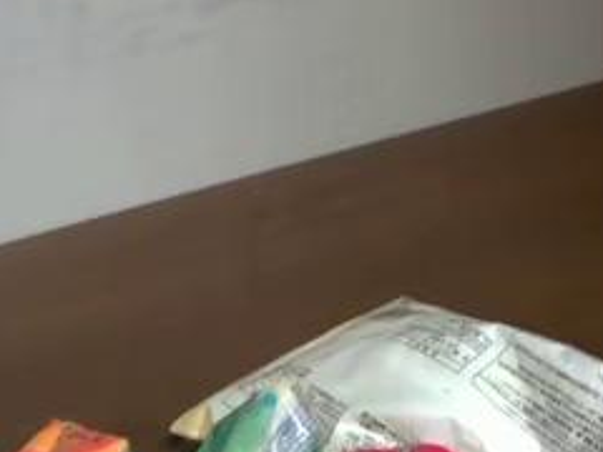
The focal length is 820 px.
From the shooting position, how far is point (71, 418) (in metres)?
0.41

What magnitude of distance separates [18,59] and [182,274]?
0.643ft

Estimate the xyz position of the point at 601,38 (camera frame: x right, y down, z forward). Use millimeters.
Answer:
(231, -145, 662)

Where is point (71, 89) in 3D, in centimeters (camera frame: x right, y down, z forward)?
(-16.6, -9.8, 57.8)

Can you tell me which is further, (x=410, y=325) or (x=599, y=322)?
(x=599, y=322)

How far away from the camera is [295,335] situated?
0.44 meters

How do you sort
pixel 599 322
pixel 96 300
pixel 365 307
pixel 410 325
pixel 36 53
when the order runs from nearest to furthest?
pixel 410 325 < pixel 599 322 < pixel 365 307 < pixel 96 300 < pixel 36 53

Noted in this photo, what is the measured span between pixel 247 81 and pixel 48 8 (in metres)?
0.15

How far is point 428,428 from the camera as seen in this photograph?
0.932 ft

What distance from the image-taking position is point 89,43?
1.861 ft

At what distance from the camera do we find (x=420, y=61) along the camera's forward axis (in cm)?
63.3

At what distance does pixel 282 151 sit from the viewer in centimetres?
63.9

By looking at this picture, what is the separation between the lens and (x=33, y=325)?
49.6 cm

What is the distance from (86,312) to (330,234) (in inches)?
6.42

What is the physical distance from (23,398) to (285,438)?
239 millimetres

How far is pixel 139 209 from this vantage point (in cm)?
62.5

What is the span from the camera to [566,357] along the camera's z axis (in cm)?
29.2

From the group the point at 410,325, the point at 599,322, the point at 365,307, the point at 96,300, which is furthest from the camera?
the point at 96,300

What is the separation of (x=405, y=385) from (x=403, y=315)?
0.211ft

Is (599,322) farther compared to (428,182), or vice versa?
(428,182)

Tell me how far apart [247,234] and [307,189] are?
68 millimetres

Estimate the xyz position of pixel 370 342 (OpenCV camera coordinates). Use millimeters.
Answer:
(28, 48, 337)
